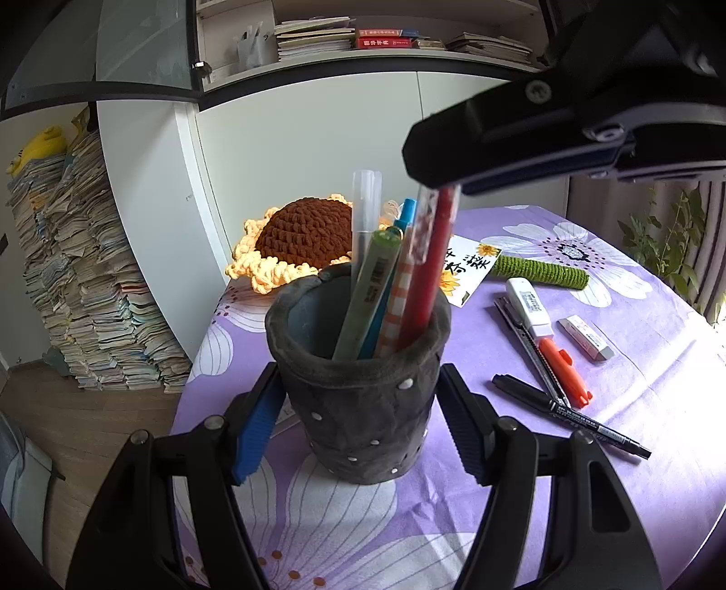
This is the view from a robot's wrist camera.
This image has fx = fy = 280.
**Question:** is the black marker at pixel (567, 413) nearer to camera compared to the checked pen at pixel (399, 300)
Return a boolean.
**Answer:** false

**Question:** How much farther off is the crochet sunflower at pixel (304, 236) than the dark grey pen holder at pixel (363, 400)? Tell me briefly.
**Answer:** 0.198m, approximately.

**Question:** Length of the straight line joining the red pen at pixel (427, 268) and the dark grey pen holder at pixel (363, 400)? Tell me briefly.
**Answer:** My estimate is 0.045m.

